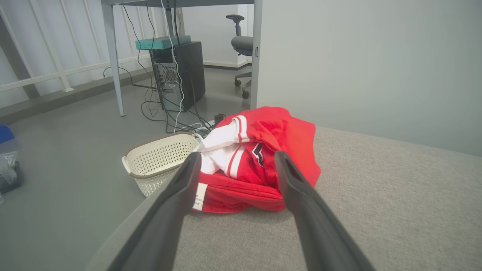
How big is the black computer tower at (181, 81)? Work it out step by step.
True size ≈ 39.4 cm
Endpoints: (175, 46), (186, 110)
Size in the image = √((186 - 175)² + (110 - 46)²) = 65 px
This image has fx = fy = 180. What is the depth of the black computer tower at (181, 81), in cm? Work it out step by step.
Depth = focal length × true size / size in the image = 180 × 39.4 / 65 = 109.1 cm
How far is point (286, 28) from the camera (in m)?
0.578
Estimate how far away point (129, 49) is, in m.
1.662
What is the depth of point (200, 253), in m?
0.194
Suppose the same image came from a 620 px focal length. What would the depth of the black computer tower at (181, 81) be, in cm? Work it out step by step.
Depth = focal length × true size / size in the image = 620 × 39.4 / 65 = 375.8 cm
